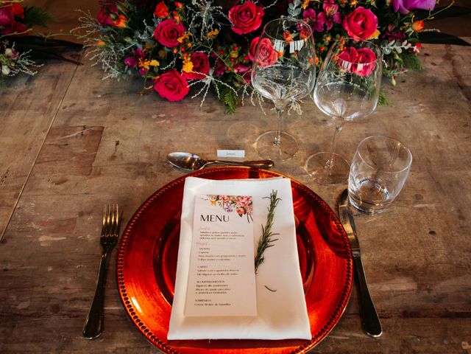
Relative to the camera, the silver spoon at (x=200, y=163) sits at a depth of 0.89 m.
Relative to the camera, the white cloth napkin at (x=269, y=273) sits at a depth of 0.72 m.
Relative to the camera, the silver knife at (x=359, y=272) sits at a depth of 0.73 m.
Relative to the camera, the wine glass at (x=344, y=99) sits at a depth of 0.86 m.
